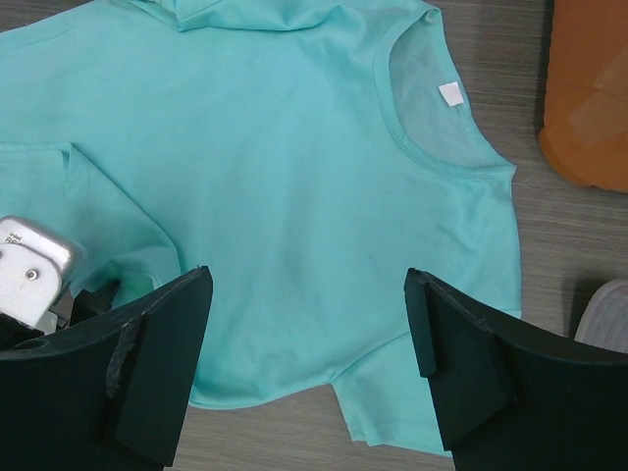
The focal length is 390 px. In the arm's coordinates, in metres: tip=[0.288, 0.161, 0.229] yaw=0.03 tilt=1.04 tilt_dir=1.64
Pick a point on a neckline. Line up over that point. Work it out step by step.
Neckline: at (432, 147)
Where the gripper would land: (327, 292)
Error right in the image ≈ 0.101 m
Error up in the image ≈ 0.138 m
Image right, in the arm's axes = (cos(yaw), sin(yaw)) = (cos(0.03), sin(0.03)) = (1.000, 0.030)
Image up, in the arm's axes = (-sin(yaw), cos(yaw)) = (-0.030, 1.000)
Move = error right × image right + error up × image up = 0.101 × (1.000, 0.030) + 0.138 × (-0.030, 1.000) = (0.097, 0.141) m
New position = tip + move = (0.288, 0.161) + (0.097, 0.141) = (0.385, 0.302) m
Length of the move = √(0.097² + 0.141²) = 0.171 m
Lined up to begin with (within 0.02 m)? 0.171 ≥ 0.02, so no
